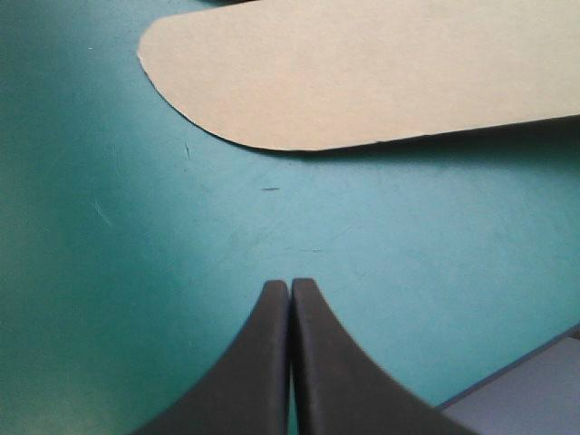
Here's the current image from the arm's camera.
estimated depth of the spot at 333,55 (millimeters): 277
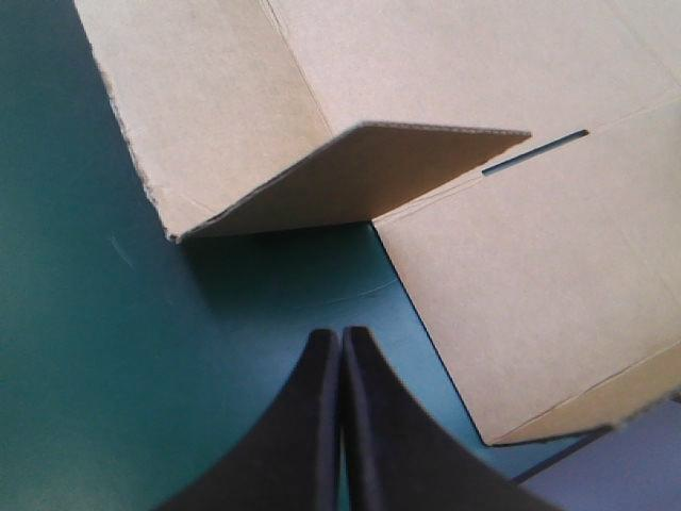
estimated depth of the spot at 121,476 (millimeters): 202
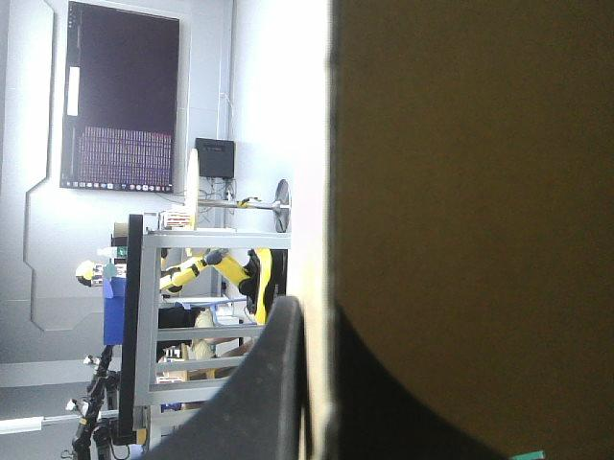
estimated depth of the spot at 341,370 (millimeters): 82
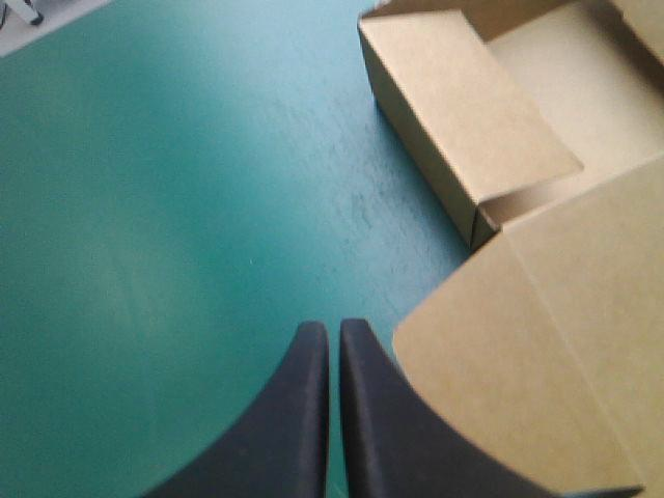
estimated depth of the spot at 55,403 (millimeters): 447
